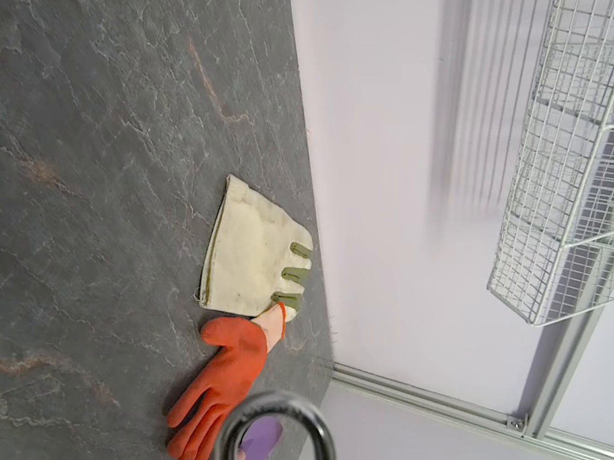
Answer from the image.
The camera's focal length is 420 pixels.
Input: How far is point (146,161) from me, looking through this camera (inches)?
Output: Around 12.9 inches.
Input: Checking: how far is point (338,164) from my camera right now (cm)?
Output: Around 65.5 centimeters.
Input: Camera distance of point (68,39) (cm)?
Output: Around 25.8 centimeters.
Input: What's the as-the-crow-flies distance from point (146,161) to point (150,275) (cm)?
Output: Around 8.8 centimeters.
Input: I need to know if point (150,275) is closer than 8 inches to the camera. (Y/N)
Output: N.
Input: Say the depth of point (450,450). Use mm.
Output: Around 822 millimeters.
